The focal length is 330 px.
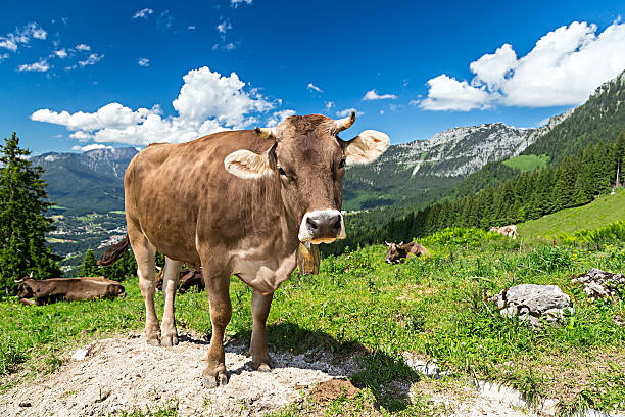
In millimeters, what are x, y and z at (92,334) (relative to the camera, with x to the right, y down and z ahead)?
(-4411, 2528, 6570)

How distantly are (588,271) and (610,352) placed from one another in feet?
7.83

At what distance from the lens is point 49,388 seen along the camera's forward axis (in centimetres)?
452

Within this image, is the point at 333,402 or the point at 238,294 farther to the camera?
the point at 238,294

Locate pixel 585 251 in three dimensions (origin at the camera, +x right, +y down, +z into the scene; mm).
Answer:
(7475, 1188, 8969)

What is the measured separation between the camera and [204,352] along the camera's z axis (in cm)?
560

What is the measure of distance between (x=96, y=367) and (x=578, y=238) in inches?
675

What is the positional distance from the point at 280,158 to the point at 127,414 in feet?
11.5

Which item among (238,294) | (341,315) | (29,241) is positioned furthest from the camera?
(29,241)

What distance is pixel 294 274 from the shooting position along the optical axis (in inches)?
409

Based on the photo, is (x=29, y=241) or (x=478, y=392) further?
(x=29, y=241)

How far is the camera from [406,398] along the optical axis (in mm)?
4145

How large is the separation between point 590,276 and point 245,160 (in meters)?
6.68

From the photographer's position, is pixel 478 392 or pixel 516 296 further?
pixel 516 296

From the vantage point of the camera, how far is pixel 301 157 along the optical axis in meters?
3.38

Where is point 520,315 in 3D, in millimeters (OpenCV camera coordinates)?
(3408, 1750, 5375)

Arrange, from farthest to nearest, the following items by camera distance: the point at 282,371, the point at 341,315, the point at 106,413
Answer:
1. the point at 341,315
2. the point at 282,371
3. the point at 106,413

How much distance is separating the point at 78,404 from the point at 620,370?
22.2 ft

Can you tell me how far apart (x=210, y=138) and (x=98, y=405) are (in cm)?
393

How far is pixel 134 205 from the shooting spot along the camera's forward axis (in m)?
6.21

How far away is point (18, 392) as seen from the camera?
177 inches

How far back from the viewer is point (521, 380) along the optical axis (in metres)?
4.14

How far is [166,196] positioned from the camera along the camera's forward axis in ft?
16.6
